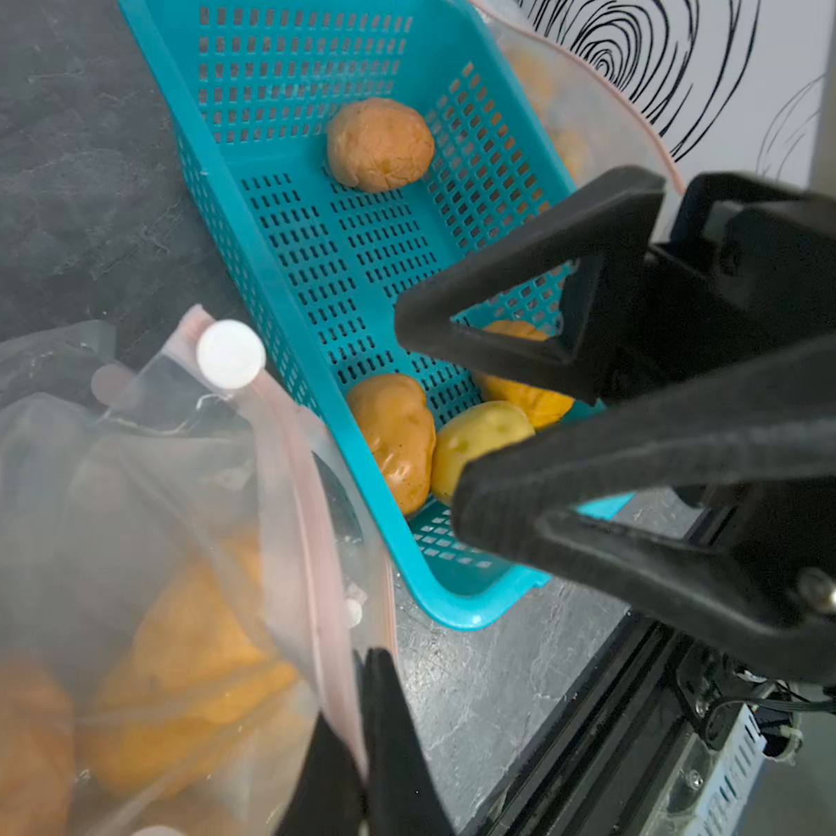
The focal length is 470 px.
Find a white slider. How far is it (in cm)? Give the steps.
Pixel: (229, 355)
Edge pixels: (204, 330), (253, 379)
Span in the image = sqrt((253 - 204)^2 + (379 - 330)^2) = 69 px
True span ≈ 1.7 cm
Depth = focal length * true span / span in the image = 470 * 1.7 / 69 = 11.6 cm
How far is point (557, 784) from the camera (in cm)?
32.0
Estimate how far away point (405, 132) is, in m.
0.35
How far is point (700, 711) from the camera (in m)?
0.38
